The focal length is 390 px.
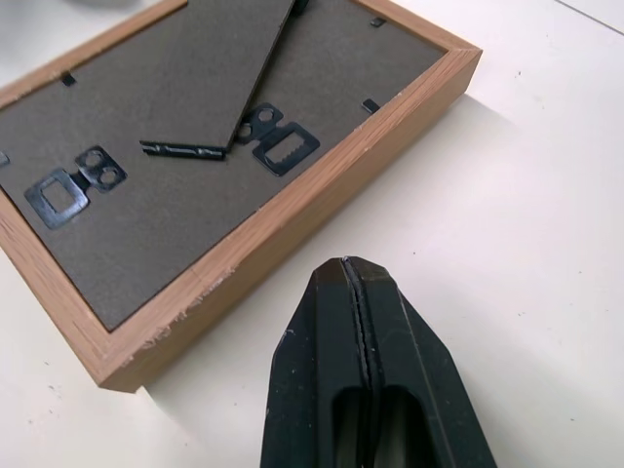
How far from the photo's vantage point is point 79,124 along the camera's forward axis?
138 mm

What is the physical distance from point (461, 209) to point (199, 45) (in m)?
0.120

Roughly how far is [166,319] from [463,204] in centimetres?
11.1

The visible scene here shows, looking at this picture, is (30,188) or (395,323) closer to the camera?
(395,323)

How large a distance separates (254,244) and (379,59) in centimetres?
9.1

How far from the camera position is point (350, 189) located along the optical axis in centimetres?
13.8

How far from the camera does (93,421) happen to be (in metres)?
0.112

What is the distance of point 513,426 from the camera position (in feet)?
0.361

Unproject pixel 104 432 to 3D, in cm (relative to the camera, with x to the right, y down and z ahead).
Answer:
(-5.9, 5.8, 11.1)

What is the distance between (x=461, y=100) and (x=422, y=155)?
3.7 cm

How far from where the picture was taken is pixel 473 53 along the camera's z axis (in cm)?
14.7

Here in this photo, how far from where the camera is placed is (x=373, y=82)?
0.470 ft

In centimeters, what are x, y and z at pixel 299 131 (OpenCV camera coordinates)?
(-0.3, -3.5, 13.3)

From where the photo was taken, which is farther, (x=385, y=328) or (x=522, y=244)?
(x=522, y=244)

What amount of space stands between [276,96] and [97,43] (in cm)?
8.2

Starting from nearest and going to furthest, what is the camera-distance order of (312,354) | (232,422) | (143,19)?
(312,354), (232,422), (143,19)

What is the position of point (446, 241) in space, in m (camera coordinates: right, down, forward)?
(0.050, 0.003, 0.137)

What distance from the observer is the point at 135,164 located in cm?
12.8

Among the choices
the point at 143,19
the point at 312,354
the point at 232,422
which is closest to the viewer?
the point at 312,354

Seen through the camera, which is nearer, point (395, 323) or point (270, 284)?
point (395, 323)

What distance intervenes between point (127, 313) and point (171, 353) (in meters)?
0.019

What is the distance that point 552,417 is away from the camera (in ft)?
0.364

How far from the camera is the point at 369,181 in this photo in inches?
5.90
